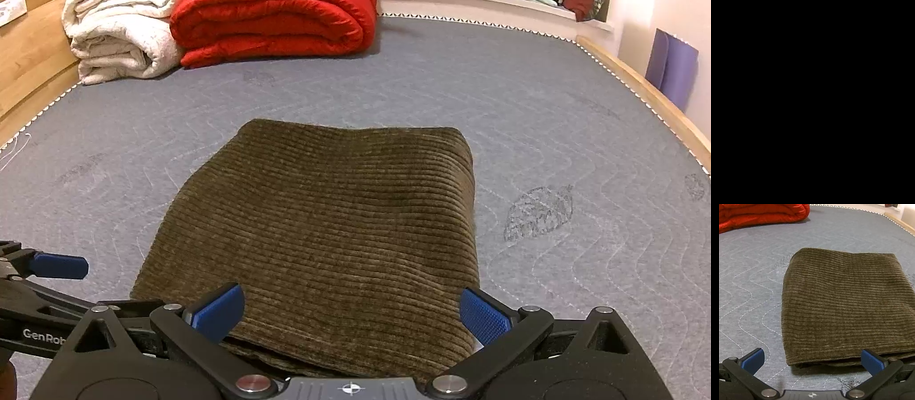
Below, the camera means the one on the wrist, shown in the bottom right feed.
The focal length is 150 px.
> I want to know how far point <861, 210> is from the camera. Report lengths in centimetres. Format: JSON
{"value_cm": 118.8}
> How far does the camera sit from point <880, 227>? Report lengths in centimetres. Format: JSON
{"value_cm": 80.3}
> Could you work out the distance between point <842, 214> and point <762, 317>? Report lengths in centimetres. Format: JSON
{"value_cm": 98.1}
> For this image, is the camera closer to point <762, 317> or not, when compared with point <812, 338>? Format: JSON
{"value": false}
